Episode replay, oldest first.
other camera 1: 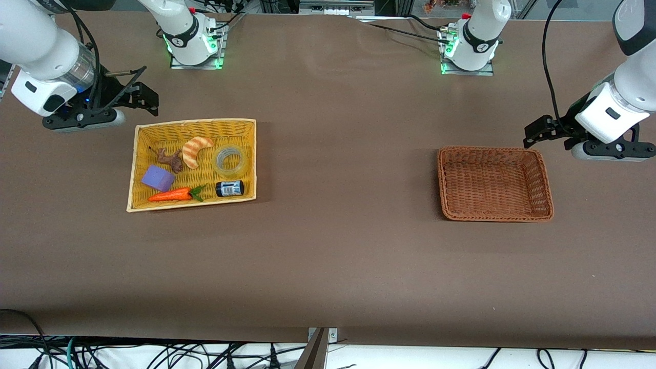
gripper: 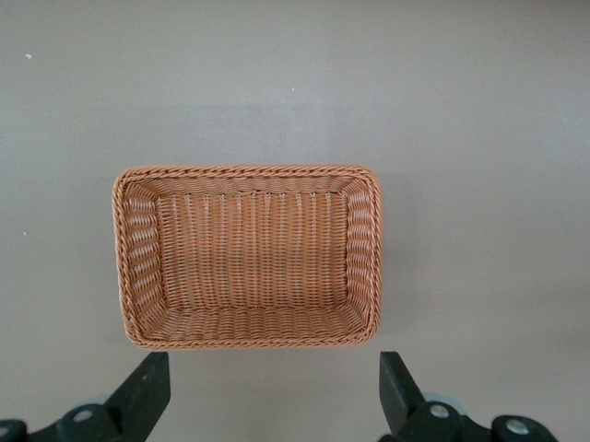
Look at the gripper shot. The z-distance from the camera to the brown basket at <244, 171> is 437mm.
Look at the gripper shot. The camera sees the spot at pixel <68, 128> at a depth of 488mm.
